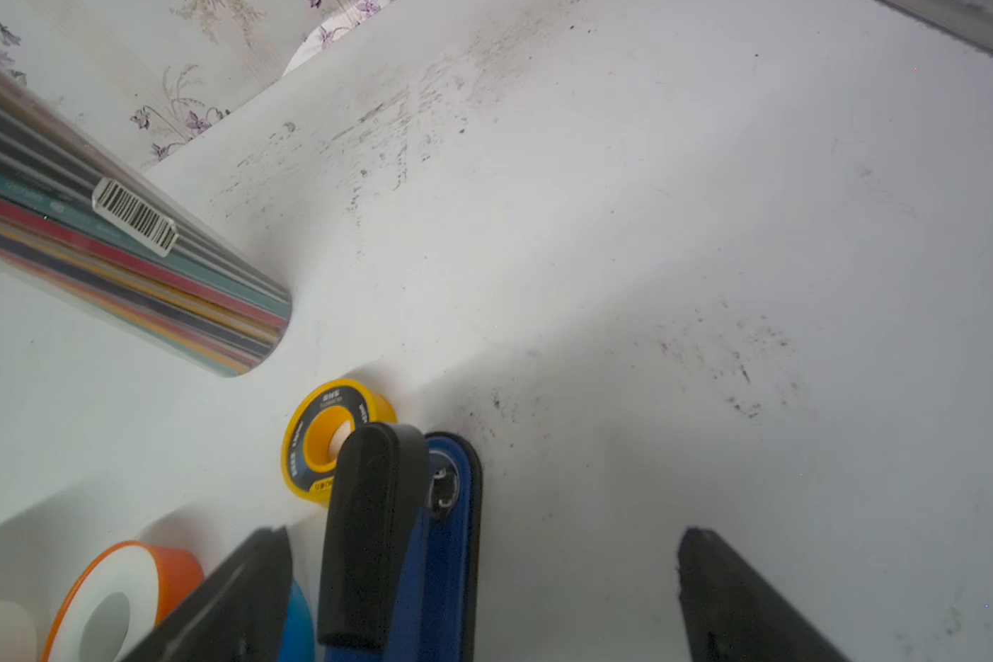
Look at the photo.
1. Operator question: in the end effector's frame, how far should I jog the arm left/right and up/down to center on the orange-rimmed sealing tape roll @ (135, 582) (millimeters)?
left: 160, then down: 130
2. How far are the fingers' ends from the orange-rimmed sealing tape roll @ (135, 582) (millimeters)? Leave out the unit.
220
